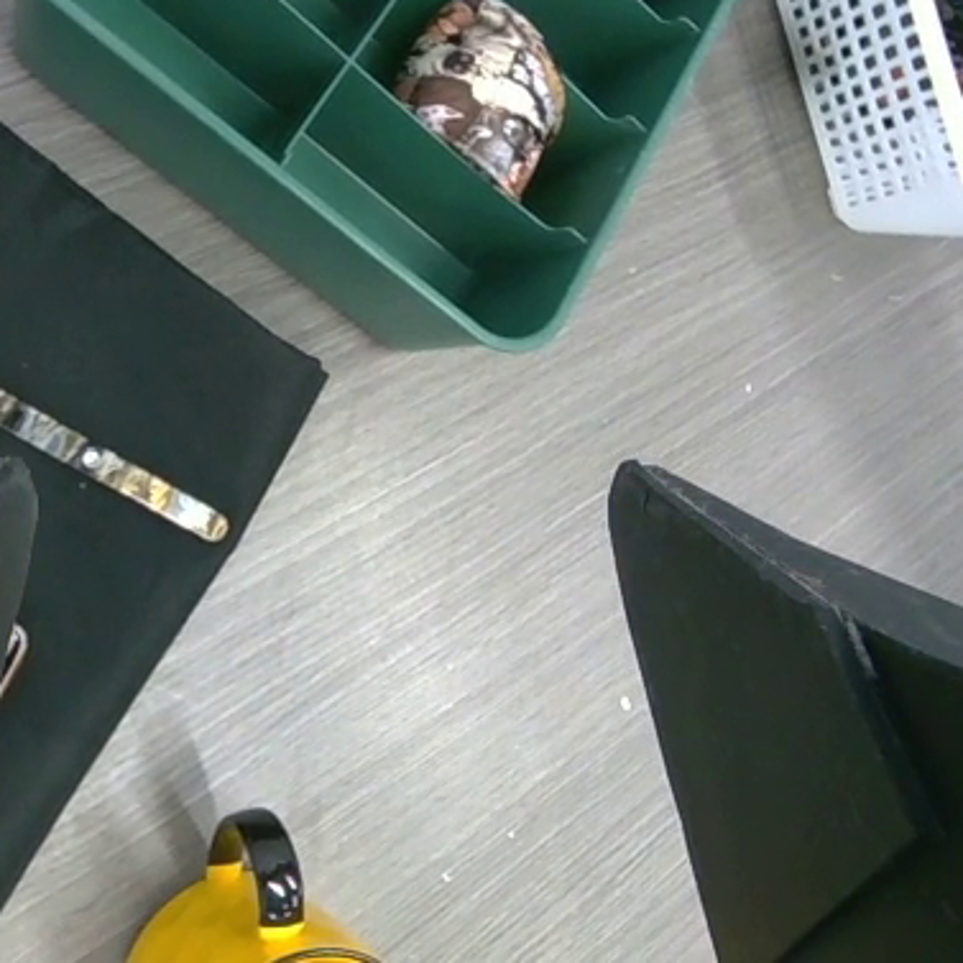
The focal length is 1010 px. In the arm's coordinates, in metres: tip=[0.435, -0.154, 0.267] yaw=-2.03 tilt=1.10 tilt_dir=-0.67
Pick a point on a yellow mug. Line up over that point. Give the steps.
Yellow mug: at (246, 913)
Spot straight below the gripper: (68, 516)
Offset right in the image ~ 0.057 m
Offset up in the image ~ -0.129 m
Image right, in the arm's axes = (cos(yaw), sin(yaw)) = (cos(-2.03), sin(-2.03)) = (-0.443, -0.896)
Image up, in the arm's axes = (-sin(yaw), cos(yaw)) = (0.896, -0.443)
Move = offset right * image right + offset up * image up = 0.057 * (-0.443, -0.896) + (-0.129) * (0.896, -0.443) = (-0.141, 0.006) m
Target = tip + move = (0.435, -0.154) + (-0.141, 0.006) = (0.294, -0.148) m
Length of the move = sqrt((-0.141)**2 + 0.006**2) = 0.141 m
Already lined up (within 0.02 m)? 0.141 >= 0.02, so no
